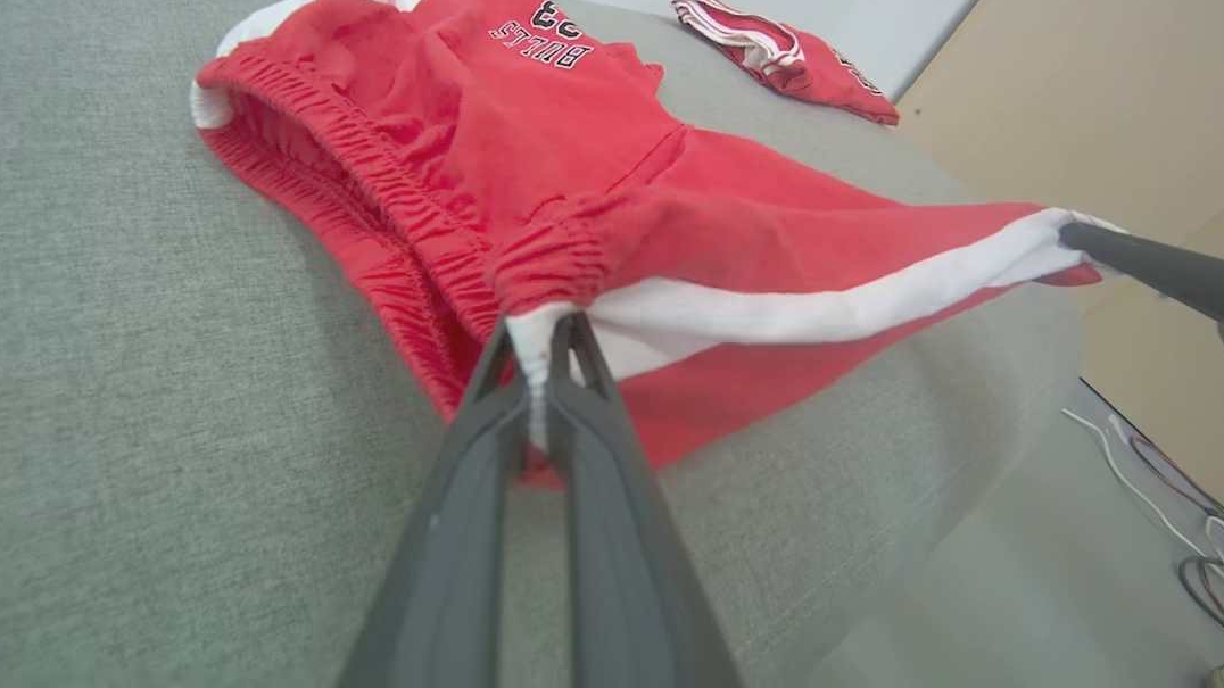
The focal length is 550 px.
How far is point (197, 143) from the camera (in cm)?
19.1
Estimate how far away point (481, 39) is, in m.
0.301
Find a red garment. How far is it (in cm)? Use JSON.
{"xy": [791, 60], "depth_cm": 44.7}
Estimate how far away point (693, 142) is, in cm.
30.1
